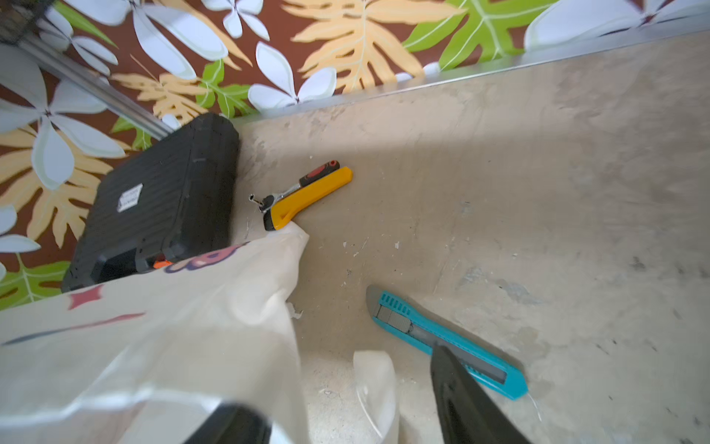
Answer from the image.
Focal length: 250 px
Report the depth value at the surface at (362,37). Approximately 37 centimetres.
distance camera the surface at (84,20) It's about 44 centimetres away.
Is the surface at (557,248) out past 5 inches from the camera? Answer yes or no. yes
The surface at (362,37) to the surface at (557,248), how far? I'd say 36 centimetres.
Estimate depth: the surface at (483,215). The surface at (483,215) sits about 27 centimetres away.
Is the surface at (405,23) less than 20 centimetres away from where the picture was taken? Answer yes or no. no
